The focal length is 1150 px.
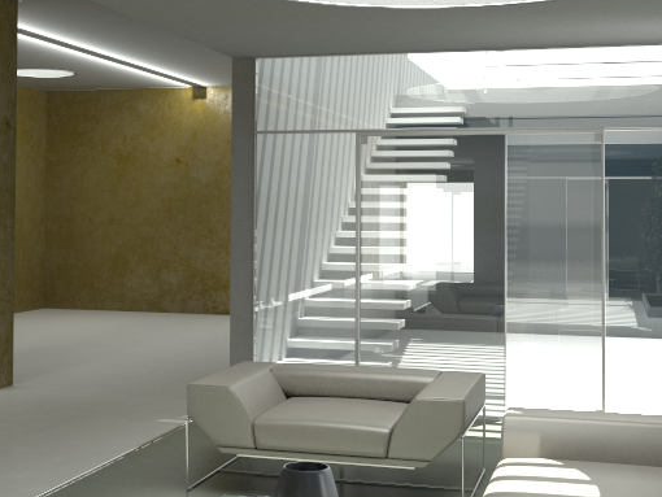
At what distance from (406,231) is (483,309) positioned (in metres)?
0.79

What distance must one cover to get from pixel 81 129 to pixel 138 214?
1.59 metres

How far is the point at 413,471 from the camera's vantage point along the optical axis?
6798 millimetres

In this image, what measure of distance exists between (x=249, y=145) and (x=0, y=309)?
8.40ft

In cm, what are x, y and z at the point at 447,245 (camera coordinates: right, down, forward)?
(85, -2, 856)

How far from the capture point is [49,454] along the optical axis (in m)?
7.02

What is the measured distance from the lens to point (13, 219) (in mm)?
9656

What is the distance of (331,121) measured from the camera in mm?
8774

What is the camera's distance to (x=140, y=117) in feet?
55.0

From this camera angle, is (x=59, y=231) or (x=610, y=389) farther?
(x=59, y=231)

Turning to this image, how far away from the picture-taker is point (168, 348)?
12477 millimetres

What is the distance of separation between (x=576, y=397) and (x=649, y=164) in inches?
255

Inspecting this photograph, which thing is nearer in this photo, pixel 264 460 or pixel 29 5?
pixel 264 460

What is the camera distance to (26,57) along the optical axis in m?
13.4

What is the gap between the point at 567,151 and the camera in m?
8.34

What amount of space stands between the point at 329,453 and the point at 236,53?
148 inches

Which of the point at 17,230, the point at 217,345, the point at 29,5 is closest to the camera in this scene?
the point at 29,5

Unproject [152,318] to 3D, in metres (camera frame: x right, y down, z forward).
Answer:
(-2.47, 0.97, 15.84)

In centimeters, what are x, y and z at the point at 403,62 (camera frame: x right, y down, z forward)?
(54, -139, 863)

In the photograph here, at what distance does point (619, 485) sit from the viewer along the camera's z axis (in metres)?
4.69

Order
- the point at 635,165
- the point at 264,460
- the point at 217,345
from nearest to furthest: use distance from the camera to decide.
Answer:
the point at 264,460 → the point at 217,345 → the point at 635,165

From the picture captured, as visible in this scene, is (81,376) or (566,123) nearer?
(566,123)

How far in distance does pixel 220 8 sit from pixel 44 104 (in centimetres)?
1098
